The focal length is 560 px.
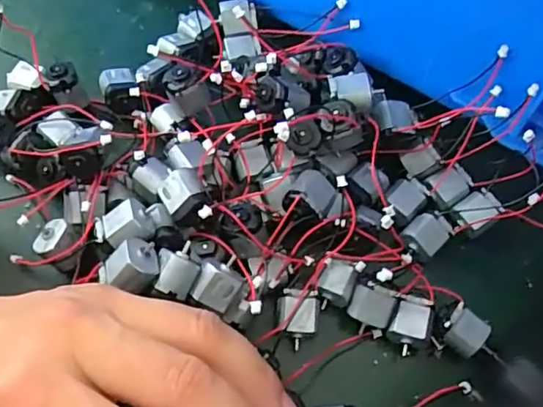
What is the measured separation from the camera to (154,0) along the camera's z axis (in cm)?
34.3

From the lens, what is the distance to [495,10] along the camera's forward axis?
0.25m

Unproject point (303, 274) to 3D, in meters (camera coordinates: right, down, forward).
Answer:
(0.014, 0.032, 0.260)

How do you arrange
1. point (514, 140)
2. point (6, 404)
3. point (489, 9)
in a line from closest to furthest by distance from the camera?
point (6, 404) → point (489, 9) → point (514, 140)

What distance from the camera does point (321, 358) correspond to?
261 mm

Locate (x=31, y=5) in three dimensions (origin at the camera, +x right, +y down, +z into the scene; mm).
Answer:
(-145, -120, 336)

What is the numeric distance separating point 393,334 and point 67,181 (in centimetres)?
16.7

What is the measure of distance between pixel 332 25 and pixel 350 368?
0.561ft

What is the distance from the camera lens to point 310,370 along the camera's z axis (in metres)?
0.26

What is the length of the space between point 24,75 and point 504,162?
0.833ft

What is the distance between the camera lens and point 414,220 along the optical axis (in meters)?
0.28

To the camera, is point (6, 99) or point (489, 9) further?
point (6, 99)

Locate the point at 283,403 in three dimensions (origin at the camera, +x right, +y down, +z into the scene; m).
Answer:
(0.004, 0.063, 0.179)

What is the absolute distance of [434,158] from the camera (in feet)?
0.94

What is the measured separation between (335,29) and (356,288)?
13.3 cm

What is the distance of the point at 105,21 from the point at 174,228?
0.533ft

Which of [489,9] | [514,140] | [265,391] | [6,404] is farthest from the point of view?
[514,140]

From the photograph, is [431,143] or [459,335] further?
[431,143]

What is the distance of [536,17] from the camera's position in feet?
0.77

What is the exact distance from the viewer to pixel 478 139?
28.0 centimetres

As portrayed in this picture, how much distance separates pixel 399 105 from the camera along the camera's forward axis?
29.0cm
